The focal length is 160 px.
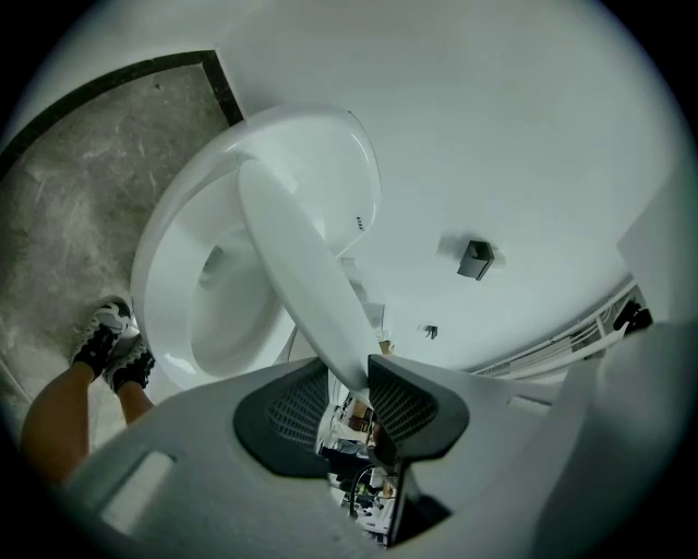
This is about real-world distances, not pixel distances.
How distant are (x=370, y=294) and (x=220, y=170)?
1250mm

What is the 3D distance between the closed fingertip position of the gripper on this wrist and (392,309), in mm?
1435

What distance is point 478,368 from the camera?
2842 millimetres

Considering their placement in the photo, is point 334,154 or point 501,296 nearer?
point 334,154

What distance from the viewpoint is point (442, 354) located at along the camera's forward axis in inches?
94.77

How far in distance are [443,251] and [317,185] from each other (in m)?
0.712

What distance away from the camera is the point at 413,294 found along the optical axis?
117.5 cm

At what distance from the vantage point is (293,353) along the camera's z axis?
108.3cm

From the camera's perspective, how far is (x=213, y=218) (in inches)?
7.38

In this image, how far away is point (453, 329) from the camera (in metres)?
1.504

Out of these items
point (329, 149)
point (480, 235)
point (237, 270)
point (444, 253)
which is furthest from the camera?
point (444, 253)

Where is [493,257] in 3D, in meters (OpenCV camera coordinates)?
(0.652, -0.088, 0.601)

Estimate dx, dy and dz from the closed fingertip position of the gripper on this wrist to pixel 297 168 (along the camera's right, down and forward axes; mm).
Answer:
(-115, -278, 190)

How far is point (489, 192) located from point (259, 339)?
2.892ft

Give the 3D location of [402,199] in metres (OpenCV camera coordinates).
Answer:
(0.223, -0.318, 0.623)

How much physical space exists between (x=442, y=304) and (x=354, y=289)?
0.707m

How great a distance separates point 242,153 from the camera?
0.200m

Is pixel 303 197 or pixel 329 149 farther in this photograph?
pixel 303 197

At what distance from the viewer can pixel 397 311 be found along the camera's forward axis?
147.3 cm

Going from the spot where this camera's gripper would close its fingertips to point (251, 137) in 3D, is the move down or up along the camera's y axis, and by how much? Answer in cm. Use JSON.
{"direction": "up", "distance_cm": 26.8}

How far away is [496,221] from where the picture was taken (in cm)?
54.5

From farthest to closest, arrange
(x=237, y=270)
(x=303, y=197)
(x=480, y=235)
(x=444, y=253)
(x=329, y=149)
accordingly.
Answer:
(x=444, y=253)
(x=480, y=235)
(x=237, y=270)
(x=303, y=197)
(x=329, y=149)

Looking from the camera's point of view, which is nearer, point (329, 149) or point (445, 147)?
point (329, 149)

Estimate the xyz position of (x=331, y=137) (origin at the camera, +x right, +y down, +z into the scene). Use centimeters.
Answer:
(-3.2, -25.0, 24.3)

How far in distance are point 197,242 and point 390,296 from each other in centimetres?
124.5

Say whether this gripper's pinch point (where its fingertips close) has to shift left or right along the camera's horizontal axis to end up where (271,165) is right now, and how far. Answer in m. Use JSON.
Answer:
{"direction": "left", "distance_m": 0.152}

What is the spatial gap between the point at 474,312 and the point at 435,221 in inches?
39.22
